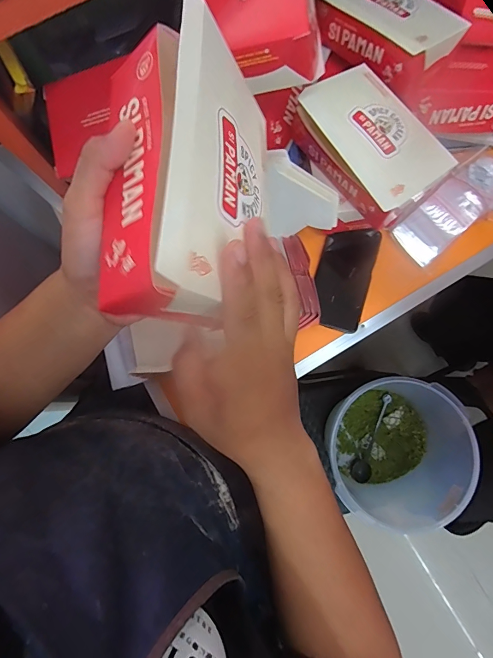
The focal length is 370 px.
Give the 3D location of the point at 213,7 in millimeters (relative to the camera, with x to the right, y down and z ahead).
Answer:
(-34, -335, 367)

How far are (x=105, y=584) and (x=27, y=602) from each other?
2.05 inches

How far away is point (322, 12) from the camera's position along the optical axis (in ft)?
1.492

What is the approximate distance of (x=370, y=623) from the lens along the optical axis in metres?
0.301

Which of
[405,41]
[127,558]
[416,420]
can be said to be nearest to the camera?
[127,558]

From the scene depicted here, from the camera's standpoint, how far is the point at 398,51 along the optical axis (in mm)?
422

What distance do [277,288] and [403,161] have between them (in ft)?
0.945

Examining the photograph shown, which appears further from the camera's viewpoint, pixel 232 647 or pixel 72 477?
pixel 72 477

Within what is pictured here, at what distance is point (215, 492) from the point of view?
1.201 ft

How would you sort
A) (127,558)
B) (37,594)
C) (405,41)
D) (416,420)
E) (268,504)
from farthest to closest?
(416,420)
(405,41)
(268,504)
(127,558)
(37,594)

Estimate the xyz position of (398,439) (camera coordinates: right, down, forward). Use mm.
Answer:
(330, 238, 801)

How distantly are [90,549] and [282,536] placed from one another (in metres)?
0.137

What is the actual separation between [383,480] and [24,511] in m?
0.758

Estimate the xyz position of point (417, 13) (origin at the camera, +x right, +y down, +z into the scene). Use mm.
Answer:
(212, -392, 429)

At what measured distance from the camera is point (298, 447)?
27.9 cm

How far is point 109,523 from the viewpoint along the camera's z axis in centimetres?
25.7

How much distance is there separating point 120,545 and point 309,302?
314 mm

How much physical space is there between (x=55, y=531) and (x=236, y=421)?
127mm

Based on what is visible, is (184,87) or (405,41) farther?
(405,41)

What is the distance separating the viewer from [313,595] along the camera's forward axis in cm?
29.2

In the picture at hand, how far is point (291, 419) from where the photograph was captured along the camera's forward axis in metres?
0.266

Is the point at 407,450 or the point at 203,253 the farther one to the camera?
the point at 407,450

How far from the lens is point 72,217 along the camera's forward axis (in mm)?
238
